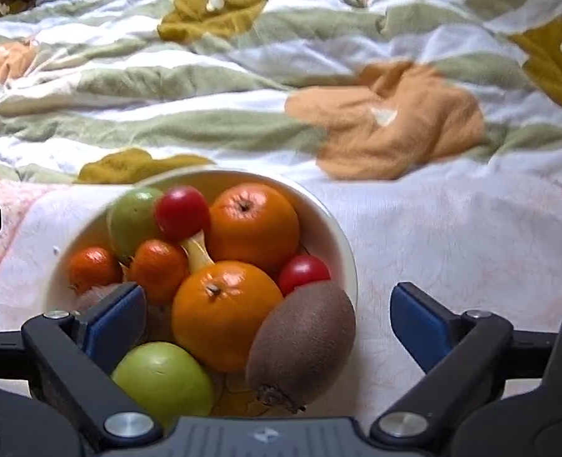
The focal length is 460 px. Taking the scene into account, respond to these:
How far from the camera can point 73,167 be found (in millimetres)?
711

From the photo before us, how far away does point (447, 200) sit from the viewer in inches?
12.45

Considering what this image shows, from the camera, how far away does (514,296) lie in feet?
0.86

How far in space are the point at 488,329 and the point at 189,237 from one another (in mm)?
204

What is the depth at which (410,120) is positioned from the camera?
0.61 metres

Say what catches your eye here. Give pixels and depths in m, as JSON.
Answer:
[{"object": "orange", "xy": [227, 314], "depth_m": 0.229}, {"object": "kiwi", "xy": [299, 344], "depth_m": 0.198}]

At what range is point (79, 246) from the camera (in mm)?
303

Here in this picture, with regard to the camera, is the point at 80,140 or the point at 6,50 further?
the point at 6,50

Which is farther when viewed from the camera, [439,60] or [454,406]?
[439,60]

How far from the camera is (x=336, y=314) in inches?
8.11

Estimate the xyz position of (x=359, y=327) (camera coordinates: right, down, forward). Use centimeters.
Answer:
(4.6, 5.9, 27.1)

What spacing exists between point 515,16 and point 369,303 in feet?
2.50

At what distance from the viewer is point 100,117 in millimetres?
779

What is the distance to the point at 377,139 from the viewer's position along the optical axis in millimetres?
604

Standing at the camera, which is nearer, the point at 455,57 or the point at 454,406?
the point at 454,406

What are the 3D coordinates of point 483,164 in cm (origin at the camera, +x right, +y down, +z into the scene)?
(26.3, -7.8, 56.2)

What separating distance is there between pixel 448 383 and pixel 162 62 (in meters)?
0.84

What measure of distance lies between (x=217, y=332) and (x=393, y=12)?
2.274 feet
